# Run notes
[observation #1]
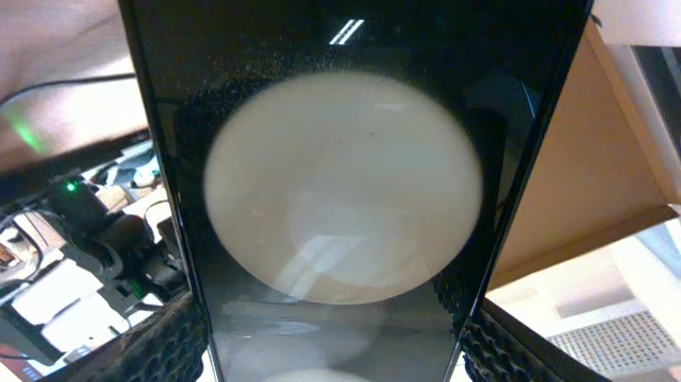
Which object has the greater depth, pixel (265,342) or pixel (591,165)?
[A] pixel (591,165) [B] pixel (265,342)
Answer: A
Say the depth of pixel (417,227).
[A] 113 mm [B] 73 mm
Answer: B
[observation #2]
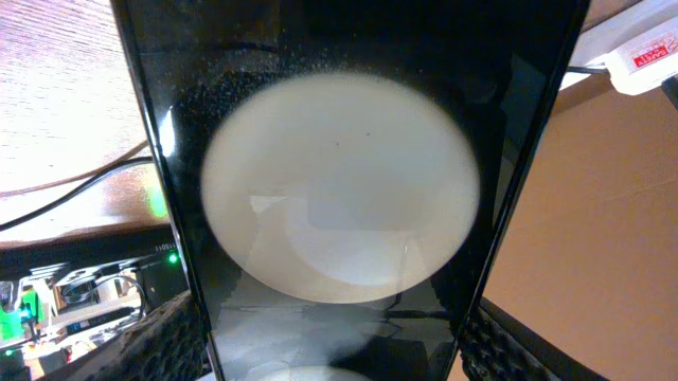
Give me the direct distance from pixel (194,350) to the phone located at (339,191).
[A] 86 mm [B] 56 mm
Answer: B
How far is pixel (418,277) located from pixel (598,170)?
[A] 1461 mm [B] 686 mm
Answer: B
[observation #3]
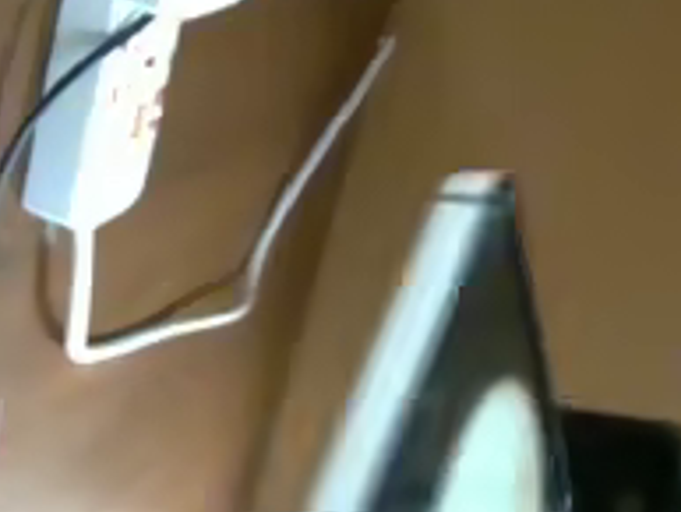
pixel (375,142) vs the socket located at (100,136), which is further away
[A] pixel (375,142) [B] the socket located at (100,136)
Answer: A
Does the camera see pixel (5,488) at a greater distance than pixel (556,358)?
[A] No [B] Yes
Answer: A
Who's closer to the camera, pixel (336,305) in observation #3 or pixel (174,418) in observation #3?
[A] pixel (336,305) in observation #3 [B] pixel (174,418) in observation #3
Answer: B
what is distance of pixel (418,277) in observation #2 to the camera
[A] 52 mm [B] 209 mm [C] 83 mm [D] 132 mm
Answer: C
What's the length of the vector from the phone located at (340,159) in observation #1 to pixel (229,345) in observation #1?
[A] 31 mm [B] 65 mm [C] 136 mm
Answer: B
